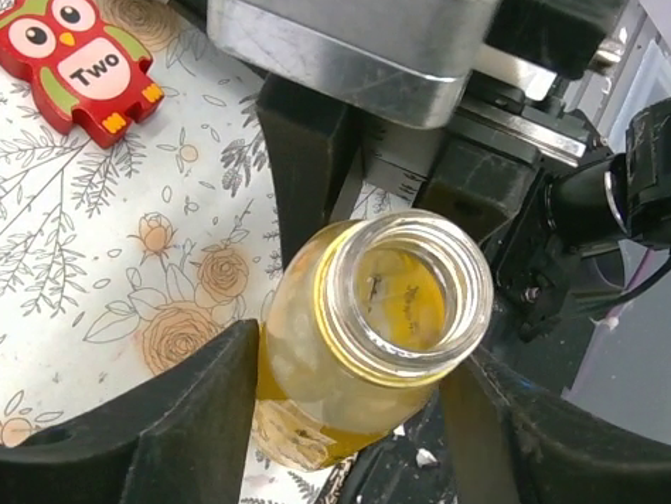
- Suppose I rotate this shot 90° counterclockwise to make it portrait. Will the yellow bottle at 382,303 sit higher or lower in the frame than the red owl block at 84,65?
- Higher
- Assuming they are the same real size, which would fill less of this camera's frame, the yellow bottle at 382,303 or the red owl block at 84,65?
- The red owl block
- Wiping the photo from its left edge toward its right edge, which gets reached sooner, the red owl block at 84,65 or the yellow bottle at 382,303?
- The red owl block
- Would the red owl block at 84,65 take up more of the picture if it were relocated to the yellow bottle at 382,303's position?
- Yes
